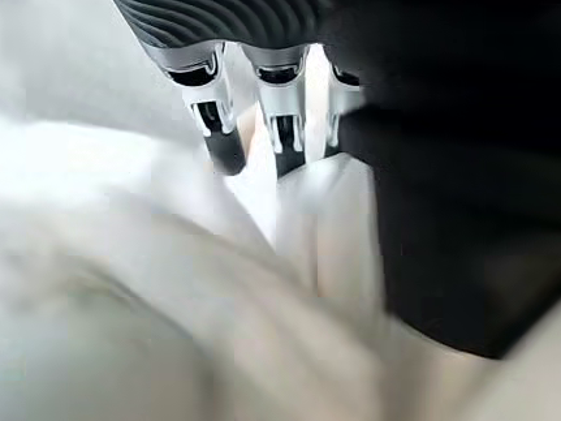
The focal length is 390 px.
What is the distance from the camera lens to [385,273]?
84 millimetres

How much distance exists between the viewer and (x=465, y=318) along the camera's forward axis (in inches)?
2.97

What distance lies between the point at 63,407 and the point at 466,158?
10.9 cm

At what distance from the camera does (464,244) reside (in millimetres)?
68

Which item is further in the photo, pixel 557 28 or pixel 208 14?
pixel 208 14

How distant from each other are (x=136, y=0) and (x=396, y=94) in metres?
0.06

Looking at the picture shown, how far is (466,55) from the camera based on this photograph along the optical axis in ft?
0.18

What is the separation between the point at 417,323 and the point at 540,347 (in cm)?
2.6

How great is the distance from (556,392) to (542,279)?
0.02 m

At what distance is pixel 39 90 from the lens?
23.75 inches

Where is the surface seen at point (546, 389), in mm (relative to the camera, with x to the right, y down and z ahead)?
(47, 31, 62)

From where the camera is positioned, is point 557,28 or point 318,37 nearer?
point 557,28

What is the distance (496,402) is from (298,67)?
11.5cm

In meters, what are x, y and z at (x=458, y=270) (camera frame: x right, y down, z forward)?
(0.034, 0.011, 0.071)

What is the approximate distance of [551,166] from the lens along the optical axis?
0.181 feet

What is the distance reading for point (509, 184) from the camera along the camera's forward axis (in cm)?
5.9

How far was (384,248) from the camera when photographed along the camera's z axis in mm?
81

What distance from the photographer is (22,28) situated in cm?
61.7

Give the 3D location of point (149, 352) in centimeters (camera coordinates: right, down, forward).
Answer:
(-3.6, 4.0, 11.2)

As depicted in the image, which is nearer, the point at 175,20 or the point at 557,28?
the point at 557,28

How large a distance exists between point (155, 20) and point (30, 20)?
647mm
